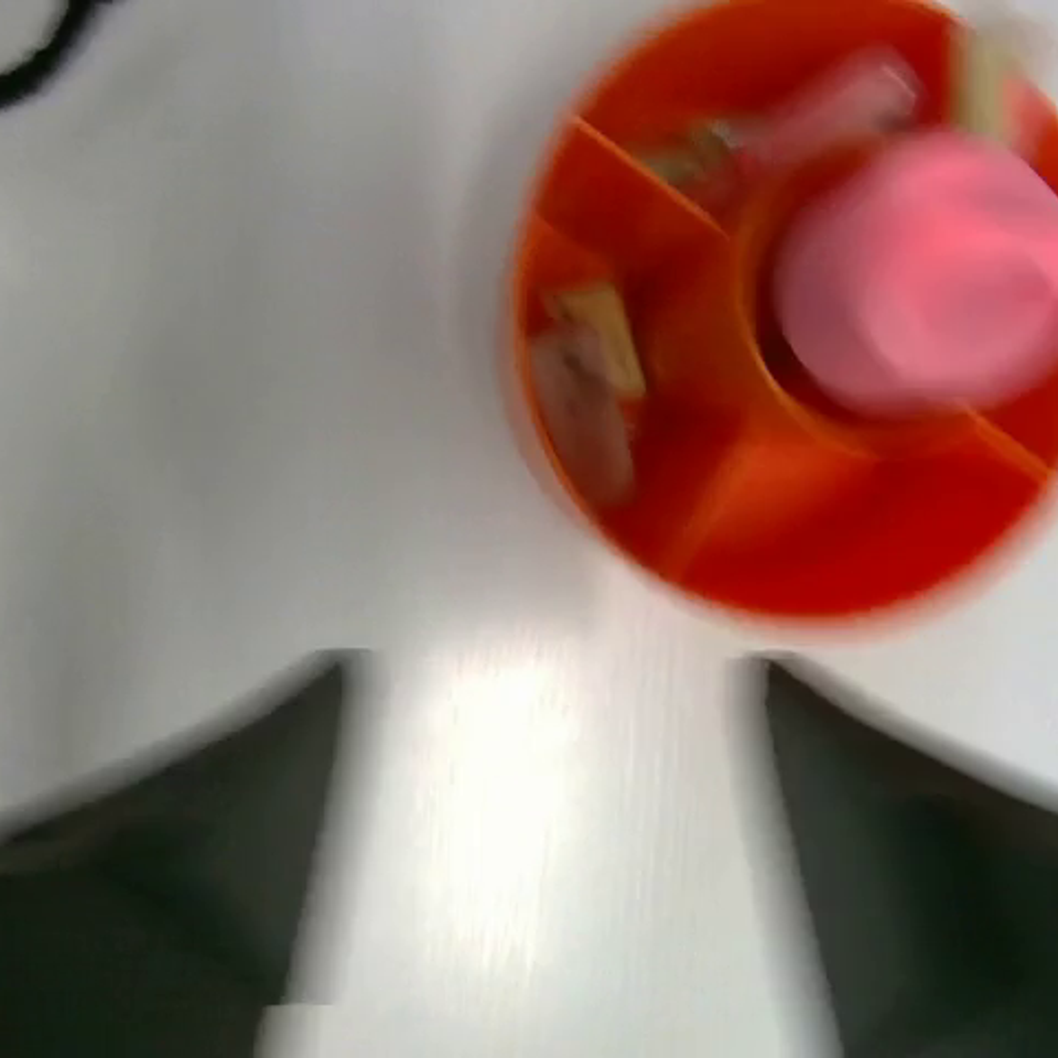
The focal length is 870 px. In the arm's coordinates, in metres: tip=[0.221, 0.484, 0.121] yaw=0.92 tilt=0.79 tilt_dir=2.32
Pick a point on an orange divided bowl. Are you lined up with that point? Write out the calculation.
Orange divided bowl: pixel (781, 505)
Where the gripper would land, going straight down: (485, 571)
Error right in the picture ≈ 0.089 m
Error up in the picture ≈ 0.023 m
Picture right, in the arm's axes = (cos(yaw), sin(yaw)) = (cos(0.92), sin(0.92)) = (0.606, 0.796)
Picture up, in the arm's axes = (-sin(yaw), cos(yaw)) = (-0.796, 0.606)
Move = error right × picture right + error up × picture up = 0.089 × (0.606, 0.796) + 0.023 × (-0.796, 0.606) = (0.036, 0.085) m
Target = tip + move = (0.221, 0.484) + (0.036, 0.085) = (0.257, 0.569) m
Distance to move = √(0.036² + 0.085²) = 0.092 m
Lined up (within 0.02 m)? 0.092 ≥ 0.02, so no
